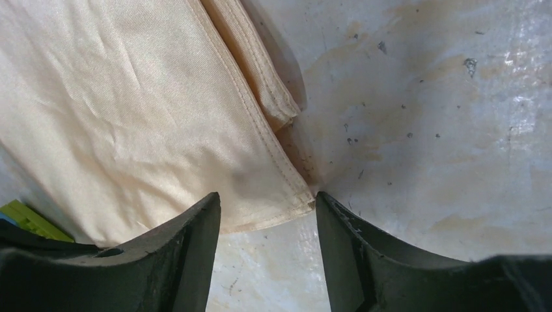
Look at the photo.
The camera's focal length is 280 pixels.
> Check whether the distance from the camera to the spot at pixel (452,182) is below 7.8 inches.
Yes.
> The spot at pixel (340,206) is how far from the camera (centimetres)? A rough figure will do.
12 centimetres.
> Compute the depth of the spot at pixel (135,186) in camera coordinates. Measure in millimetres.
220 millimetres.
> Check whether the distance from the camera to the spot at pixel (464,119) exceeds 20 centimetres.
No.
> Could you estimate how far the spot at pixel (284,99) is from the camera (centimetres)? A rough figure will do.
13 centimetres.
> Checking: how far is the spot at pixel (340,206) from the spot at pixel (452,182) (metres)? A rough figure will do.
0.05 metres.
